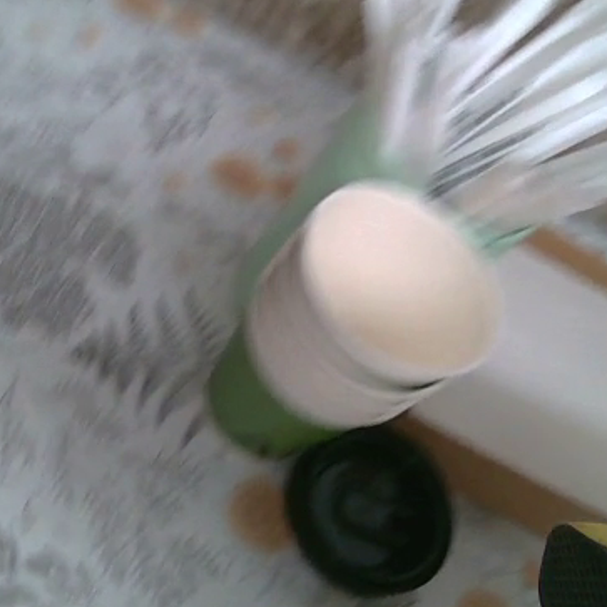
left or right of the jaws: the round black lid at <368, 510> Right!
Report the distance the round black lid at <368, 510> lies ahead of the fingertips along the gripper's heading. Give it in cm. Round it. Something like 21 centimeters.
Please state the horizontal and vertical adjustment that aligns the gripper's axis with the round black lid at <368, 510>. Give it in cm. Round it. Move the gripper 8 centimeters to the right and 18 centimeters down.
